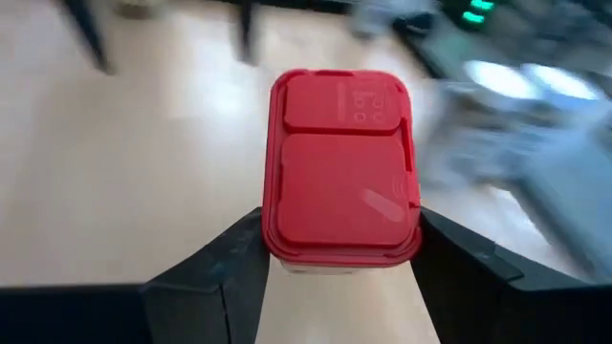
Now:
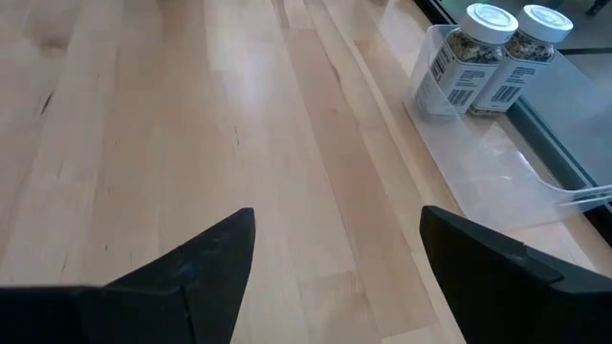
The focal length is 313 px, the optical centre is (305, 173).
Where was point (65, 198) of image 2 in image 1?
out of view
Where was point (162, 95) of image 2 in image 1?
[102, 150]
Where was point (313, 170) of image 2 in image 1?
hidden
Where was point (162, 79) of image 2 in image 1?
[105, 129]
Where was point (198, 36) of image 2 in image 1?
[159, 76]
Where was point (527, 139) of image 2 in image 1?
[532, 210]
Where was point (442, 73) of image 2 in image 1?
[443, 137]
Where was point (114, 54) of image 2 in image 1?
[48, 95]
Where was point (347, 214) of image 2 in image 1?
[330, 319]
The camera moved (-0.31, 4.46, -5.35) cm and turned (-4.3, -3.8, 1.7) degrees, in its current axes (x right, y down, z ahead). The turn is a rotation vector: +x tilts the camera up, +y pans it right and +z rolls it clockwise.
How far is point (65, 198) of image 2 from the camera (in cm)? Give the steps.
Same point in image 1: out of view, so can't triangulate
Estimated depth: about 23.1 cm
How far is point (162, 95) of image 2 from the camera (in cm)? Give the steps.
Same point in image 1: (102, 150)
Lens distortion: small
With the camera's turn undone = (102, 150) rotated by (4.3, 3.8, -1.7) degrees = (128, 133)
Shift in y = 133 - 95 = 38 px
Pixels from centre = 133 - 173 = -40 px
Depth = (focal length * move down - pixels from centre * move ahead) / shift = (313 * 4.46 - (-40) * (-5.35)) / 38 = (1395.98 - 214) / 38 = 1181.98 / 38 = 31.1 cm
